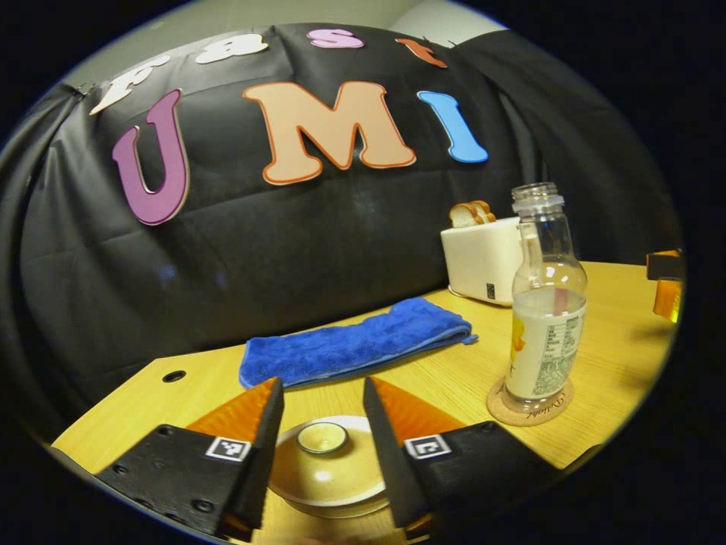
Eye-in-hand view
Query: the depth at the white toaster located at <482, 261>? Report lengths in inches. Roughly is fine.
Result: About 15 inches.
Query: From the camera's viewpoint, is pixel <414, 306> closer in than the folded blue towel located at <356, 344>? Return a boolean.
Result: False
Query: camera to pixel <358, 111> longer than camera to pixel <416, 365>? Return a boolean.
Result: True
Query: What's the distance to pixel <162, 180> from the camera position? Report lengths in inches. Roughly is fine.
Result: Looks like 13 inches.
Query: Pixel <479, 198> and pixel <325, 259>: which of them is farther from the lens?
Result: Pixel <479, 198>.
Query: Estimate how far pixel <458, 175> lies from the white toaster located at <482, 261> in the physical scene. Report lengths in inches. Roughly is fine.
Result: Best guess: 11 inches.
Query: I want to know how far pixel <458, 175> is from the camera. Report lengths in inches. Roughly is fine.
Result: Maybe 21 inches.
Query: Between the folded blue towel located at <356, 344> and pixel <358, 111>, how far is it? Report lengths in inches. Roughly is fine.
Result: About 21 inches apart.
